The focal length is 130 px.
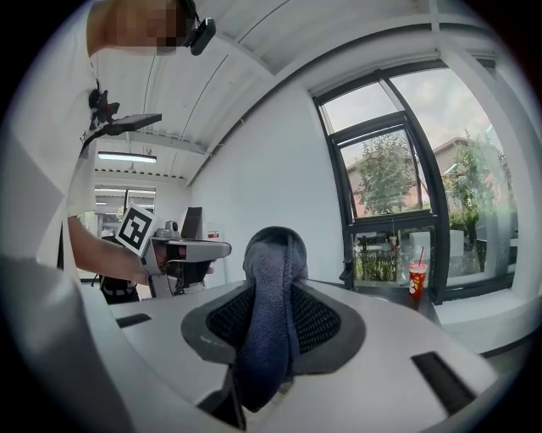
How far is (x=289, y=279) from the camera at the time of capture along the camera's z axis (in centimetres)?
10.3

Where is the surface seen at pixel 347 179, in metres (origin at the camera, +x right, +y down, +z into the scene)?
(0.658, -0.344, 1.015)

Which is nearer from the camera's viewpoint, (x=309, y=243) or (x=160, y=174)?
(x=309, y=243)

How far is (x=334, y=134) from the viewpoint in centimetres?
101.1

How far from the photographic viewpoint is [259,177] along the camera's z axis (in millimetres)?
1348

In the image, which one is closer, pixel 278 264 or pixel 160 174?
pixel 278 264

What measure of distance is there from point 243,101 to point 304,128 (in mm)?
1042

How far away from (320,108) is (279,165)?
845 millimetres

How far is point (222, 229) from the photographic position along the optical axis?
6.329 ft

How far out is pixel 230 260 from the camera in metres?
1.749

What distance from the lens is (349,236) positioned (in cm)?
101.0

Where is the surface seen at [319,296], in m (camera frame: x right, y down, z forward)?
(0.031, 0.053, 0.076)

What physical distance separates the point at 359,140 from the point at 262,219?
3.938 feet

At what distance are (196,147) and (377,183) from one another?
114.10 inches

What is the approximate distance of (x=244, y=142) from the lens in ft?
5.207

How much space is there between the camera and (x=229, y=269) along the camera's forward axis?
1.782m

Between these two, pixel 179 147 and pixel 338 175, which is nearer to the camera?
pixel 338 175

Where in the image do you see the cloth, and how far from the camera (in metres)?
(269,321), 0.090 metres
